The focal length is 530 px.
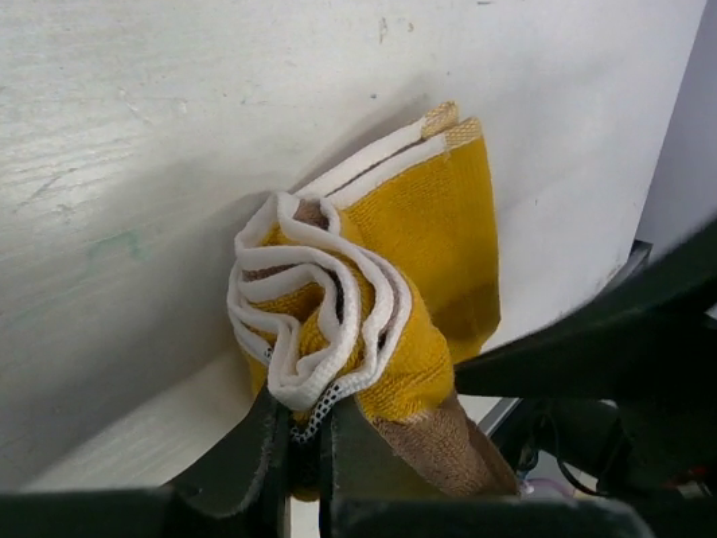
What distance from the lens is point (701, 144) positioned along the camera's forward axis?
22.61 inches

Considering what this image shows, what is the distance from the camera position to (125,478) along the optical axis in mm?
145

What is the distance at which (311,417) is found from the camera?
10.9 centimetres

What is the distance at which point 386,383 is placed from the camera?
0.443 feet

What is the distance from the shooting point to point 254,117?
141mm

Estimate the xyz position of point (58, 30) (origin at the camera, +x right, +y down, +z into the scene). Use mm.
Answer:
(-57, -45, 99)

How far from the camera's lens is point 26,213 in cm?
10.4

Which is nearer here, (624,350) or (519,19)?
(624,350)

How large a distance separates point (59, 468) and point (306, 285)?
0.257 feet

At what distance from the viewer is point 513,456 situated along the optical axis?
43.3cm

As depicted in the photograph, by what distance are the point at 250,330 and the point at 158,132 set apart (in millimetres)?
54

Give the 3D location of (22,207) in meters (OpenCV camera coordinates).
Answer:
(-0.068, -0.012, 0.104)

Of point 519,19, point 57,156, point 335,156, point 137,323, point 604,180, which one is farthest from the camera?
point 604,180

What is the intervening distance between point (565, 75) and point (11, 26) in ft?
0.892

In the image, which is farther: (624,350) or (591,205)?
(591,205)

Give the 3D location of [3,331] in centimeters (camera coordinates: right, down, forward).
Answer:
(-7.5, 1.3, 10.8)

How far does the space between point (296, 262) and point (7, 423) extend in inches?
2.99

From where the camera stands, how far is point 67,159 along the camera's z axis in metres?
0.108

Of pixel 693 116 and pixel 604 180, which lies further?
pixel 693 116

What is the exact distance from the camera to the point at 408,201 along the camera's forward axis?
0.179 metres

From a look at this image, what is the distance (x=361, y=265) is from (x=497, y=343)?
0.794ft

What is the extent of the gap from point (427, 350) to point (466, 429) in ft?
0.116

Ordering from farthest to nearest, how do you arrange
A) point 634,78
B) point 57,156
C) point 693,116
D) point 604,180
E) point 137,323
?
point 693,116 > point 604,180 > point 634,78 > point 137,323 > point 57,156
